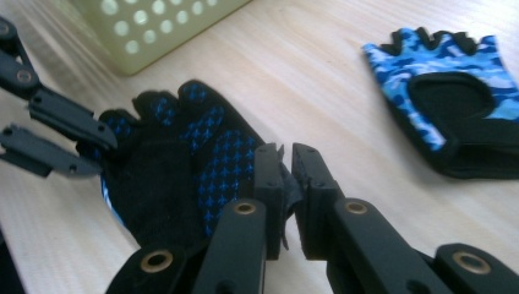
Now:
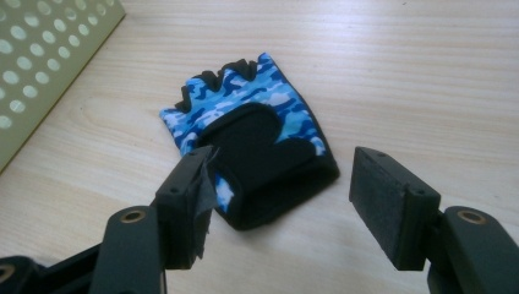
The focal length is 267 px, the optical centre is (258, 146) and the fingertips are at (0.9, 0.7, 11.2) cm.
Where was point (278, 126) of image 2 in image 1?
[490, 106]
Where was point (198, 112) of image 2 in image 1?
[407, 60]
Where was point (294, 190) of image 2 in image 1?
[489, 165]
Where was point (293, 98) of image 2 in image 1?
[514, 88]
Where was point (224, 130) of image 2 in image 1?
[433, 86]
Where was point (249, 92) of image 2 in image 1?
[464, 64]
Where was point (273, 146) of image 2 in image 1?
[483, 120]
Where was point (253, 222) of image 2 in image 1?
[452, 171]
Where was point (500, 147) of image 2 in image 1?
out of view
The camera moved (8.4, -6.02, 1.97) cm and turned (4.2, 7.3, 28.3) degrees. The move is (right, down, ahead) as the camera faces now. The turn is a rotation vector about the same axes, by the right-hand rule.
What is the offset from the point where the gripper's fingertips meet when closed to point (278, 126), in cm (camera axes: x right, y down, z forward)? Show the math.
Match in image 1: (490, 106)
Lens distortion: small
Without the rotation = (490, 106) rotated by (-4.2, -7.3, -28.3) degrees = (397, 41)
Disparity in x = 397 - 278 = 119 px
Pixels from centre = 397 - 258 = 139 px
Depth = (focal length · move right - pixels from centre · move ahead) / disparity = (267 · 8.4 - 139 · 1.97) / 119 = (2242.8 - 273.83) / 119 = 1968.97 / 119 = 16.5 cm
Right of the camera = (x - centre x) · depth / focal length = (278 - 258) · 16.5 / 267 = 1.2 cm
Down from the camera = (y - centre y) · depth / focal length = (126 - 146) · 16.5 / 267 = -1.2 cm
Offset = (right, down, depth) - fingertips = (1.2, -1.2, 16.5) - (0.9, 0.7, 11.2) = (0.3, -1.9, 5.3) cm
Would the fingertips close on that exact spot? no
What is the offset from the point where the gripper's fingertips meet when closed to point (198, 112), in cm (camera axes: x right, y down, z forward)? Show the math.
Match in image 1: (407, 60)
Lens distortion: small
Without the rotation = (407, 60) rotated by (-4.2, -7.3, -28.3) degrees = (315, 36)
Disparity in x = 315 - 198 = 117 px
Pixels from centre = 315 - 258 = 57 px
Depth = (focal length · move right - pixels from centre · move ahead) / disparity = (267 · 8.4 - 57 · 1.97) / 117 = (2242.8 - 112.29) / 117 = 2130.51 / 117 = 18.2 cm
Right of the camera = (x - centre x) · depth / focal length = (198 - 258) · 18.2 / 267 = -4.1 cm
Down from the camera = (y - centre y) · depth / focal length = (112 - 146) · 18.2 / 267 = -2.3 cm
Offset = (right, down, depth) - fingertips = (-4.1, -2.3, 18.2) - (0.9, 0.7, 11.2) = (-5.0, -3.0, 7.0) cm
Would the fingertips close on that exact spot? no
